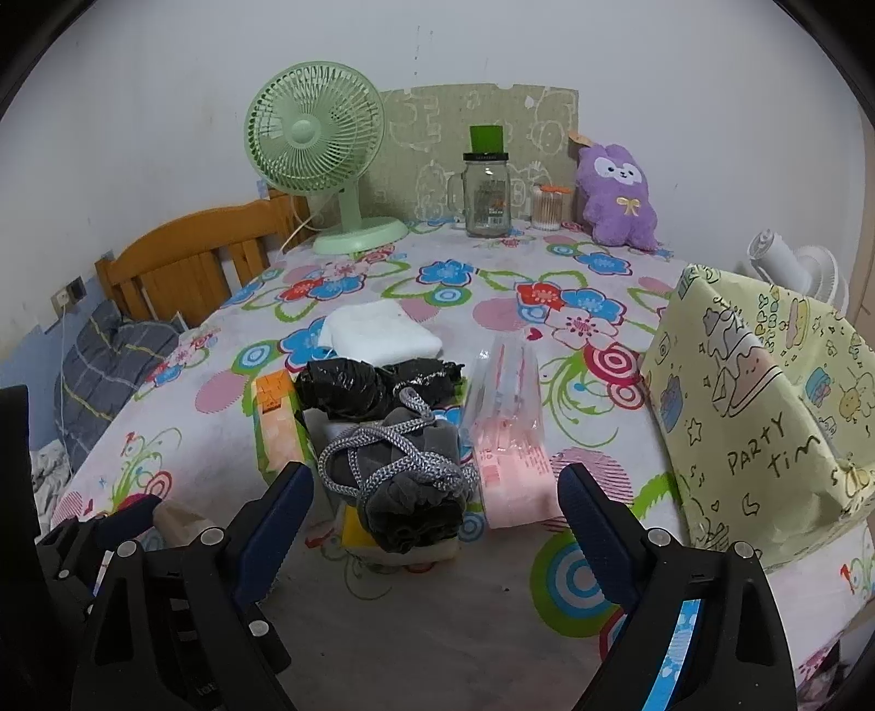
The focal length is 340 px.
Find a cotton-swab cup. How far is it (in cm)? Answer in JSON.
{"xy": [550, 208], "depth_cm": 51.5}
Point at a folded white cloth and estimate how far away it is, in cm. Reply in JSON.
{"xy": [380, 331], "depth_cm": 25.9}
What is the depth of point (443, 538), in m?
0.128
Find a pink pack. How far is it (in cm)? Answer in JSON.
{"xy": [512, 443], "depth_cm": 17.7}
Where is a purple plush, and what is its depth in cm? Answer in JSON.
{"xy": [618, 197], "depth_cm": 43.7}
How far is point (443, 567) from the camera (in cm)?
14.0
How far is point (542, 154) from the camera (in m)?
0.522
